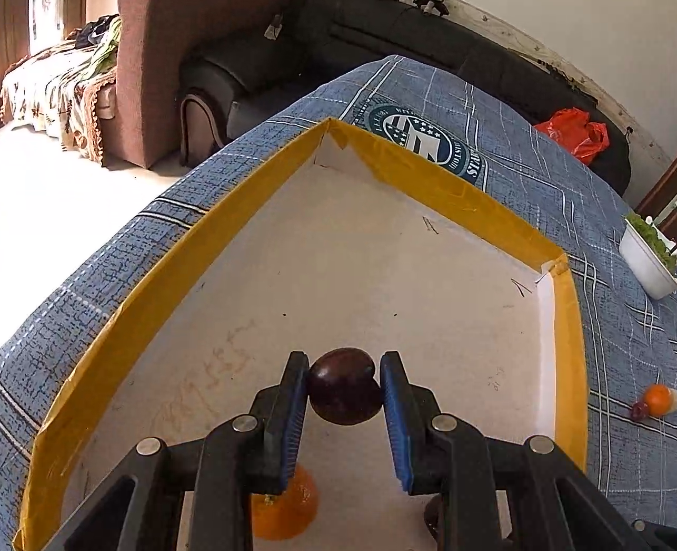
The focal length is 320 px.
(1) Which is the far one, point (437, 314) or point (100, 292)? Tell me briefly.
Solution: Farther: point (437, 314)
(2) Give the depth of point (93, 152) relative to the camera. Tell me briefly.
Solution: About 43.8 in from the camera.
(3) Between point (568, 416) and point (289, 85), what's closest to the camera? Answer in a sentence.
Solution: It's point (568, 416).
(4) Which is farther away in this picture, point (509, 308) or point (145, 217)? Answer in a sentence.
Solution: The more distant is point (509, 308).
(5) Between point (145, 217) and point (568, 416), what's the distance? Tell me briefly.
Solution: 11.5 in or so.
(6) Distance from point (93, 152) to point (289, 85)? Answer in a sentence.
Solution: It comes to 38.0 in.
